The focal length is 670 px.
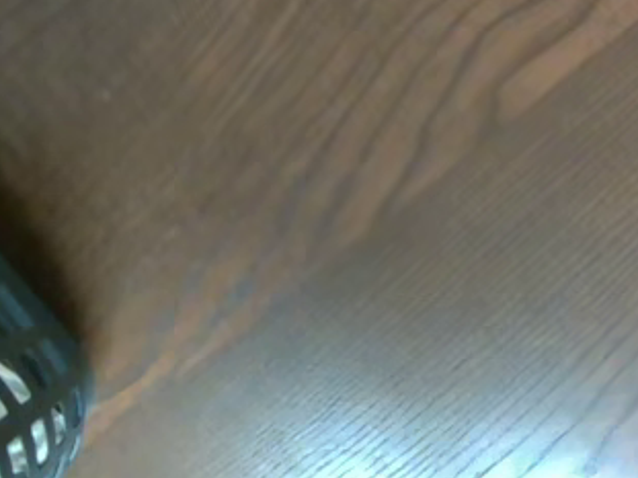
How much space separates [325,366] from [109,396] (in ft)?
0.418

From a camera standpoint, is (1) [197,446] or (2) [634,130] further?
(1) [197,446]

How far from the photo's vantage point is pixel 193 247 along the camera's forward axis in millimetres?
366

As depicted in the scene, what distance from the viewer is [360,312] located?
1.187 ft

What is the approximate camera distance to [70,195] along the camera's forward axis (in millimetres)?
370

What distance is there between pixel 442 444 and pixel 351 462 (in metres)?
0.051

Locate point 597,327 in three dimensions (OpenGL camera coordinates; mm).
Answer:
(147, -47, -352)

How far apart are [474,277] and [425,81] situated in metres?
0.106

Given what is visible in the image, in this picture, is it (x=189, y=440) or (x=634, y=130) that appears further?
(x=189, y=440)

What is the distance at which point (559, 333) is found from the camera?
35.4cm

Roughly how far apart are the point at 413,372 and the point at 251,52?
19.2 cm

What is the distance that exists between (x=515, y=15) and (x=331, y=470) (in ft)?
0.859

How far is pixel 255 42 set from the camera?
35.2 centimetres

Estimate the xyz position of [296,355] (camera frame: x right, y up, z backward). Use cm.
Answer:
(-1.3, -6.5, -36.7)

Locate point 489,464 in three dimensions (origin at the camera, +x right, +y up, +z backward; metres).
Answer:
(0.094, -0.125, -0.364)

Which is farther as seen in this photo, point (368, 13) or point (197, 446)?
point (197, 446)

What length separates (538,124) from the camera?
1.128 feet

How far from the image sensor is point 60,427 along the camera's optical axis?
328mm

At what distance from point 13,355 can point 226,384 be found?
0.378ft

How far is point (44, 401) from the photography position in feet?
1.028

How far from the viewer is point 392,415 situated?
36.6cm
